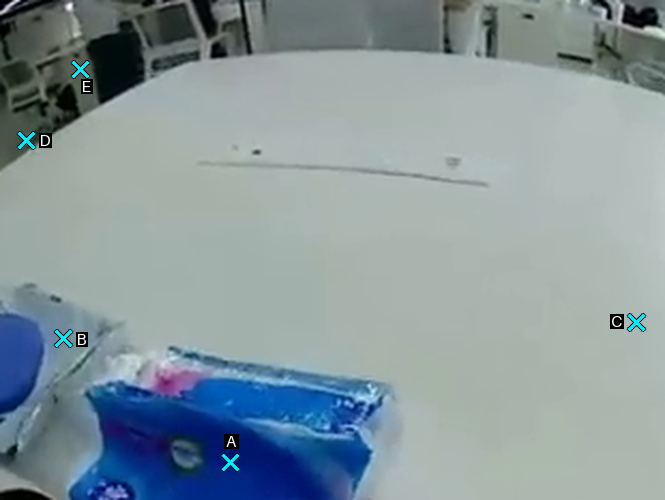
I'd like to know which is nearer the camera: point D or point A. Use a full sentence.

When point D and point A are compared by distance to the camera, the closer is point A.

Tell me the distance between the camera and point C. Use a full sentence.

By my estimate, point C is 0.243 m from the camera.

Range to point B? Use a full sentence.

By my estimate, point B is 0.251 m from the camera.

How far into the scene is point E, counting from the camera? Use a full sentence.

The range from the camera to point E is 3.715 m.

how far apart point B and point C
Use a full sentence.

The real-world distance between point B and point C is approximately 0.370 m.

